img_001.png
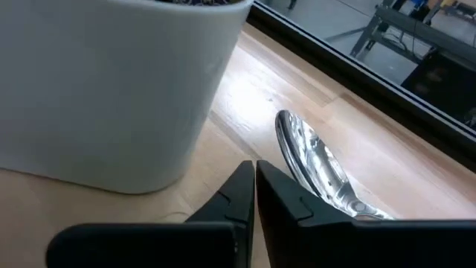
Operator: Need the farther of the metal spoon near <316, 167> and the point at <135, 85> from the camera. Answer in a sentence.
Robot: Between the metal spoon near <316, 167> and the point at <135, 85>, the greater distance from the camera belongs to the metal spoon near <316, 167>.
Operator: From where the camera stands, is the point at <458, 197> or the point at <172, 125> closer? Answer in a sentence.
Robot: Between the point at <458, 197> and the point at <172, 125>, the lens is nearest to the point at <172, 125>.
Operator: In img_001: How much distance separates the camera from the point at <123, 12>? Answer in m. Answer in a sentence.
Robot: Measured from the camera, the point at <123, 12> is 0.062 m away.
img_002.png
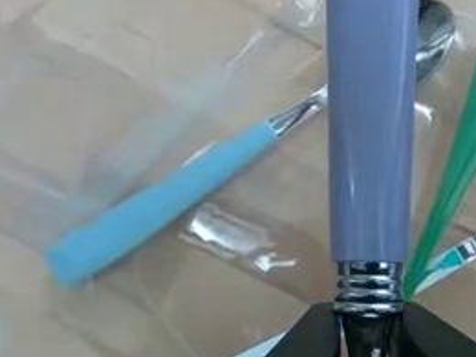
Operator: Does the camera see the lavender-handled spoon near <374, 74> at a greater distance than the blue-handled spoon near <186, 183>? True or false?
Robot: False
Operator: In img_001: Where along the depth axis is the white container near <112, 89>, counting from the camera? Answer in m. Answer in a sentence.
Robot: In camera coordinates, the white container near <112, 89> has a depth of 0.078 m.
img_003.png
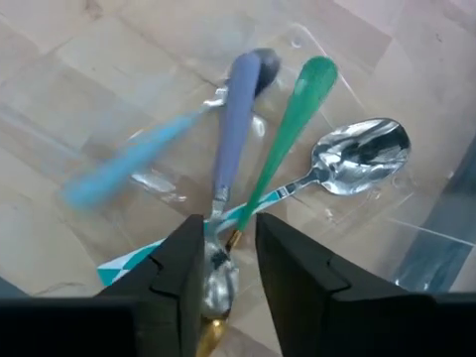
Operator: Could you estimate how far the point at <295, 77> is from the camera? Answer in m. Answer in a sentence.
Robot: The range from the camera to the point at <295, 77> is 0.234 m.
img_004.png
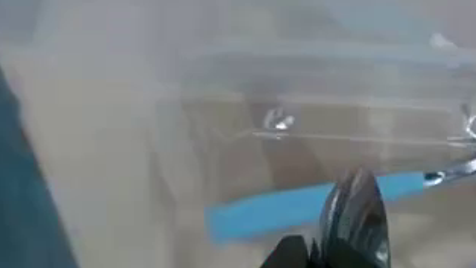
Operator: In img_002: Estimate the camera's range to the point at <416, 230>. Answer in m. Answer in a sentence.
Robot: The image puts the point at <416, 230> at a depth of 0.206 m.
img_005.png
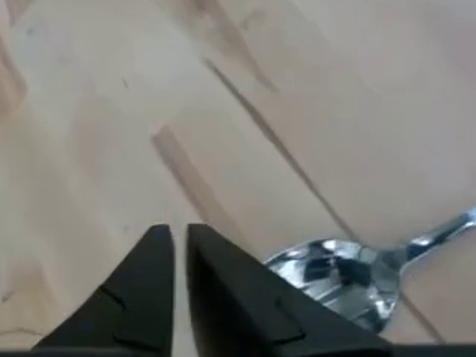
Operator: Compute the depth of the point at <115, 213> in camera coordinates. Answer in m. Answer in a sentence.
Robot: The point at <115, 213> lies at roughly 0.238 m from the camera.
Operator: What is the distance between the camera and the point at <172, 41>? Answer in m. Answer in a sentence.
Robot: In this image, the depth of the point at <172, 41> is roughly 0.241 m.
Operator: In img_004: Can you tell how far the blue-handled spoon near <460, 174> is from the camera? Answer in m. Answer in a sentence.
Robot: Looking through the camera, the blue-handled spoon near <460, 174> is about 0.210 m away.
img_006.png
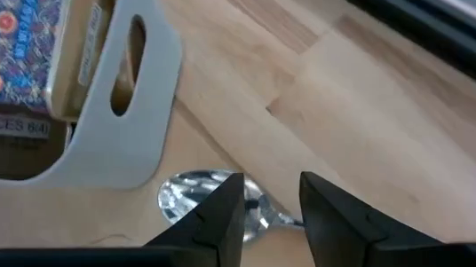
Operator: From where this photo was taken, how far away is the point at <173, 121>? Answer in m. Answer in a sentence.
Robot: Along the camera's viewing axis, the point at <173, 121> is 0.205 m out.
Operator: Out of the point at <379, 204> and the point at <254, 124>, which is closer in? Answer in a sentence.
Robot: Out of the point at <379, 204> and the point at <254, 124>, closest to the camera is the point at <379, 204>.
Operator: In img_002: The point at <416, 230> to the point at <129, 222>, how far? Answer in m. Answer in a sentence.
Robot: The Euclidean distance from the point at <416, 230> to the point at <129, 222> measures 0.105 m.
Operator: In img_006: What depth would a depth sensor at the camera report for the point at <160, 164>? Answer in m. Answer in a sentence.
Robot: The image puts the point at <160, 164> at a depth of 0.198 m.
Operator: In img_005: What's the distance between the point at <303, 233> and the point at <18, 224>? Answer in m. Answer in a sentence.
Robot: Taking depth into account, the point at <303, 233> and the point at <18, 224> are 0.156 m apart.
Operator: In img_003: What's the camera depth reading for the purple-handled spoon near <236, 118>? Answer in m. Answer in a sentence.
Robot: The distance between the camera and the purple-handled spoon near <236, 118> comes out to 0.217 m.
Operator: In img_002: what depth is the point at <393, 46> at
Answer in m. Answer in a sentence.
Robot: From where the picture was taken, the point at <393, 46> is about 0.096 m away.
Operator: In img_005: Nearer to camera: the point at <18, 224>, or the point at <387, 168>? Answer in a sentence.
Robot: Comparing the point at <18, 224> with the point at <387, 168>, the nearer to the camera is the point at <387, 168>.
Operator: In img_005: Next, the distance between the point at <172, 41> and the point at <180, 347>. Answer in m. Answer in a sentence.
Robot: Between the point at <172, 41> and the point at <180, 347>, the distance is 0.147 m.
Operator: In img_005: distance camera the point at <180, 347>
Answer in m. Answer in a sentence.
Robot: Looking through the camera, the point at <180, 347> is about 0.219 m away.
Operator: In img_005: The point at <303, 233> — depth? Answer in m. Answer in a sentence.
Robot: In camera coordinates, the point at <303, 233> has a depth of 0.209 m.
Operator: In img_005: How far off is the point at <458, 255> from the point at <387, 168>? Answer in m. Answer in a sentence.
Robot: As the crow flies, the point at <387, 168> to the point at <458, 255> is 0.040 m.
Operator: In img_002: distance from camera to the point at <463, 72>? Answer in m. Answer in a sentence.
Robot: Along the camera's viewing axis, the point at <463, 72> is 0.214 m out.
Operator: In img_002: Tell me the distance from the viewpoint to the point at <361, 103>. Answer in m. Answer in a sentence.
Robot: The camera sees the point at <361, 103> at a depth of 0.096 m.
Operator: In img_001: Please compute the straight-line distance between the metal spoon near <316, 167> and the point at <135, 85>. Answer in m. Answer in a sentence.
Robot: distance from the metal spoon near <316, 167> to the point at <135, 85> is roughly 0.098 m
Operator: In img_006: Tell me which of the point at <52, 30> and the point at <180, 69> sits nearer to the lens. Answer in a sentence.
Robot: Looking at the point at <52, 30> and the point at <180, 69>, what sits nearer the lens is the point at <52, 30>.
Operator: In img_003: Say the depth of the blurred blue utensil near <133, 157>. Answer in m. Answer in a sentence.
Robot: Relative to the camera, the blurred blue utensil near <133, 157> sits at a depth of 0.217 m.
